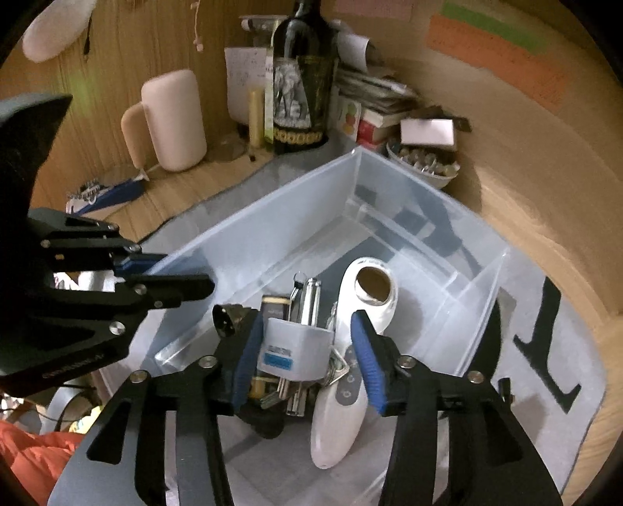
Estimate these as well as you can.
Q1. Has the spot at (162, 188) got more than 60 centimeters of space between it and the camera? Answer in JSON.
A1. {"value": false}

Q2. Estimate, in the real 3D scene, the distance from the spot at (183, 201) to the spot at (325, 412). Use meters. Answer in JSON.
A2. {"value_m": 0.28}

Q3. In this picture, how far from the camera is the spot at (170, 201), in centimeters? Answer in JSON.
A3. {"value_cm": 28}

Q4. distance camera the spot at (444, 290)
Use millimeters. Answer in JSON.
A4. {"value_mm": 202}

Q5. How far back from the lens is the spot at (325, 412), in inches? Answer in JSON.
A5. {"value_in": 5}

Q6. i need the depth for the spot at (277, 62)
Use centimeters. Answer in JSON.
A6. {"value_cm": 20}

